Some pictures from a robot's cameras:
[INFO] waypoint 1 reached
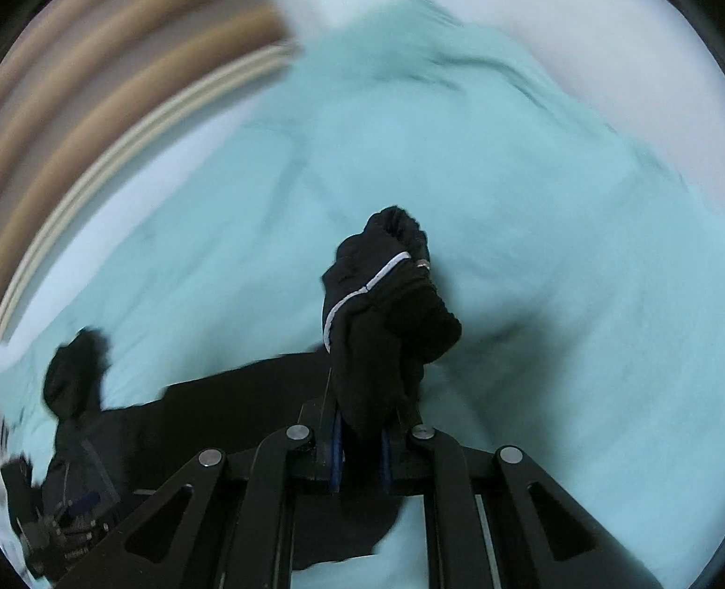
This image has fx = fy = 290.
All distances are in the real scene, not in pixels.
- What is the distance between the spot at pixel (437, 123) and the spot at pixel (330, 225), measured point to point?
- 6.0 in.
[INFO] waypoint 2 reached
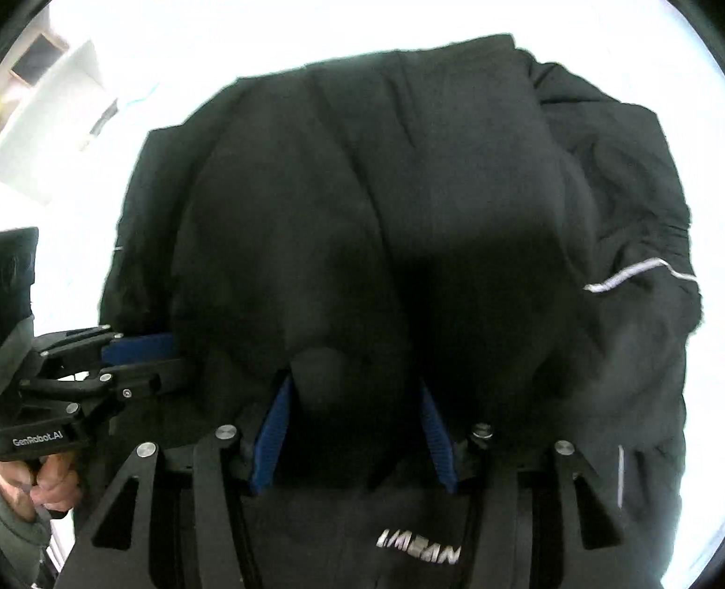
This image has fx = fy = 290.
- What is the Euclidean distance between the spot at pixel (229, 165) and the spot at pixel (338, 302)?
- 4.5 in.
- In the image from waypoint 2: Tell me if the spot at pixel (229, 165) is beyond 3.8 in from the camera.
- Yes.
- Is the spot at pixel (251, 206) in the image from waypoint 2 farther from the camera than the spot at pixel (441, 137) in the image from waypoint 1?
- No.
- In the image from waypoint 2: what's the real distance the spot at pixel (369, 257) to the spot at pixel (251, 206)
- 2.8 in.
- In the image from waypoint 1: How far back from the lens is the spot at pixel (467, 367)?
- 7.8 in.
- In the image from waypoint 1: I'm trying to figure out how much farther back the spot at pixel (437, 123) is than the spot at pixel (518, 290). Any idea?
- 2.0 in.
